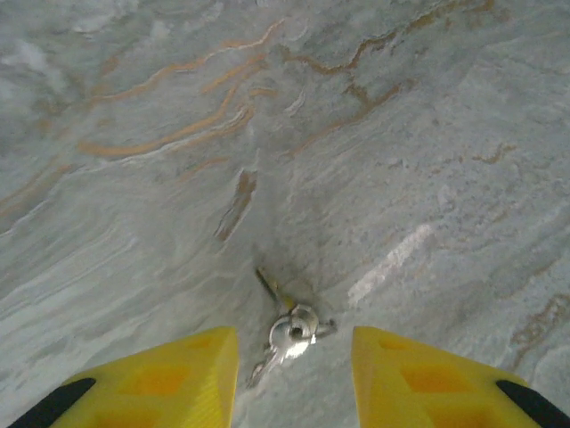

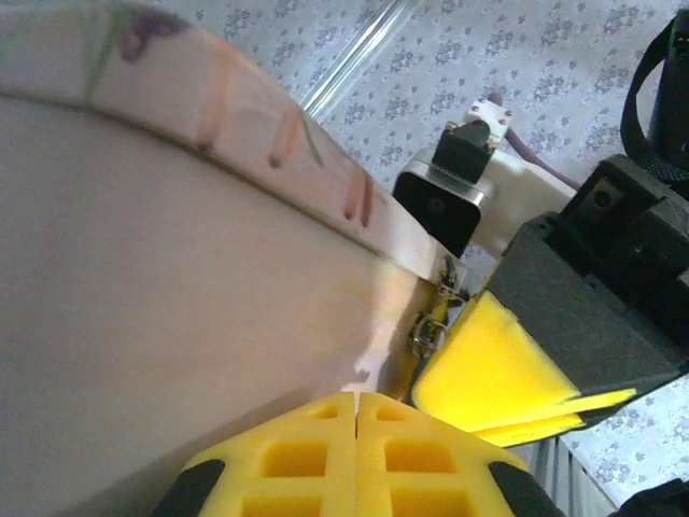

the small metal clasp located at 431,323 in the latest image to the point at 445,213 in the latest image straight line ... 5.8 centimetres
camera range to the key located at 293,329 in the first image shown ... 12.0 centimetres
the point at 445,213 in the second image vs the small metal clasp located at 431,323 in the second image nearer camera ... The small metal clasp located at 431,323 in the second image
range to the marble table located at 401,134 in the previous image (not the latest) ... 11.4 centimetres
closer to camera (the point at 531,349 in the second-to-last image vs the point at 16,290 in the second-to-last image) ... The point at 16,290 in the second-to-last image
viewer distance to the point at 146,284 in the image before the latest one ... 11.2 centimetres
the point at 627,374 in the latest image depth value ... 10.4 centimetres
